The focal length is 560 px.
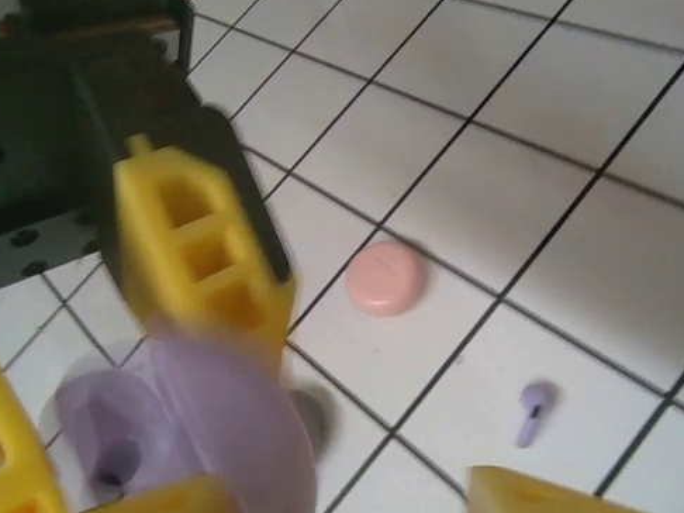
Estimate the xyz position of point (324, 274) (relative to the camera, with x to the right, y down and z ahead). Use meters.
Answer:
(-0.012, 0.012, 0.381)

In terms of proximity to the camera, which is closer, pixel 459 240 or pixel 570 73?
pixel 459 240

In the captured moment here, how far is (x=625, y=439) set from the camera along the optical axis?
10.44 inches

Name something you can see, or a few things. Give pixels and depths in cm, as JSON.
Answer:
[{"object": "case", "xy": [114, 443], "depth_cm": 9.4}]

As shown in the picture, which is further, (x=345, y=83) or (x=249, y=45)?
(x=249, y=45)

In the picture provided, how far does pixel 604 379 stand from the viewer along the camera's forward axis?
0.926 ft

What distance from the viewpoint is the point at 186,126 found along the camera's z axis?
0.113 m

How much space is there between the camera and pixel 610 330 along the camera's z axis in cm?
29.4

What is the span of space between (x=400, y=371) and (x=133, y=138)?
24.9 cm

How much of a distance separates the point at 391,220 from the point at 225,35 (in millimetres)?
314

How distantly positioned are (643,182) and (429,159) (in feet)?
0.446

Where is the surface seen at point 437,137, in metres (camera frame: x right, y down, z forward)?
(0.068, -0.084, 0.403)

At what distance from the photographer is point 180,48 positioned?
0.132 m

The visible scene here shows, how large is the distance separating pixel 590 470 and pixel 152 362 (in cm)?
24.4

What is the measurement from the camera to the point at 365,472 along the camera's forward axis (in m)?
0.304

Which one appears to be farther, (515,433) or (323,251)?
(323,251)

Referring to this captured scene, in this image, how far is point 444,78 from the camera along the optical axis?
43.0 centimetres

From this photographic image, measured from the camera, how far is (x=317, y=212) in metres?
0.412
